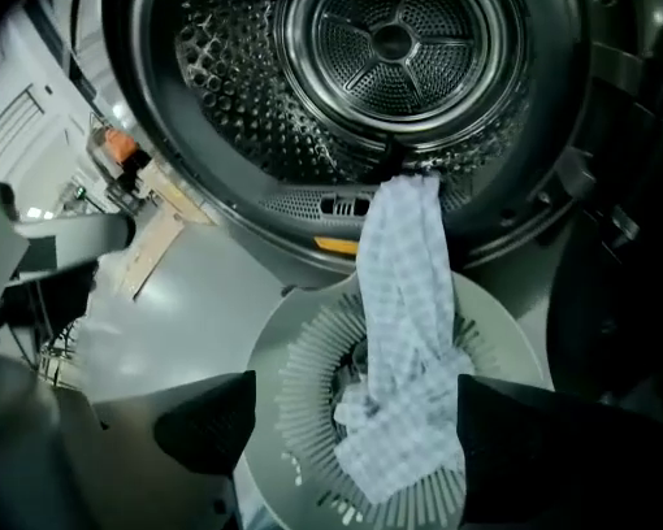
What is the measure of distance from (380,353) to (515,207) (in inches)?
9.45

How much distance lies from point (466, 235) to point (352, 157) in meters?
0.511

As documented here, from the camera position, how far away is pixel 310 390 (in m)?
0.323

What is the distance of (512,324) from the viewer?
0.450ft

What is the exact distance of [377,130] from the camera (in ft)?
1.697

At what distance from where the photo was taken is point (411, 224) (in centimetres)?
20.0

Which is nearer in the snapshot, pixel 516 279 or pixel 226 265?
pixel 516 279

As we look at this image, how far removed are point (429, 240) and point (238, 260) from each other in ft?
2.679

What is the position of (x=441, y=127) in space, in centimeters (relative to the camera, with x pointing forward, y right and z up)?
(42.1, 27.7, 37.0)

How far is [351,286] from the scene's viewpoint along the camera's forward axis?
0.288 m

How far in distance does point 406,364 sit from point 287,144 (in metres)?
0.543

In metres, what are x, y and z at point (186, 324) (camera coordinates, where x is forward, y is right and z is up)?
(0.748, -0.643, -0.244)

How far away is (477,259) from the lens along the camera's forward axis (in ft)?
0.581

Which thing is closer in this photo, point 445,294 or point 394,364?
point 445,294

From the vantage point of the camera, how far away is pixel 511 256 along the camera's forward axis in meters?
0.148

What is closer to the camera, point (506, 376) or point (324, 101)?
point (506, 376)

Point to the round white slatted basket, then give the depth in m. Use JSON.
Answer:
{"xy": [289, 404], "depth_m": 0.264}

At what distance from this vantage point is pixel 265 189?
32.4 centimetres
